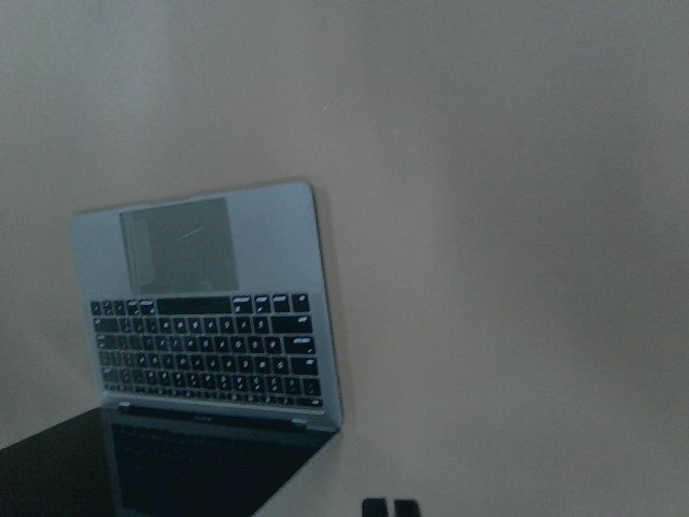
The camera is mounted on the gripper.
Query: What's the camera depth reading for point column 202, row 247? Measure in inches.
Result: 18.1 in
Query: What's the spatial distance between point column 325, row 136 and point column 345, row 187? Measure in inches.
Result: 1.8 in
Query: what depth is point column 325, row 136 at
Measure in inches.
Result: 15.7 in
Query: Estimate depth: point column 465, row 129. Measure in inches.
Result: 13.8 in
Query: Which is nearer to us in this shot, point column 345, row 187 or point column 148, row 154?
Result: point column 345, row 187
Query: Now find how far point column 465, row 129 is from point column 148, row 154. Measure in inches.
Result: 12.1 in
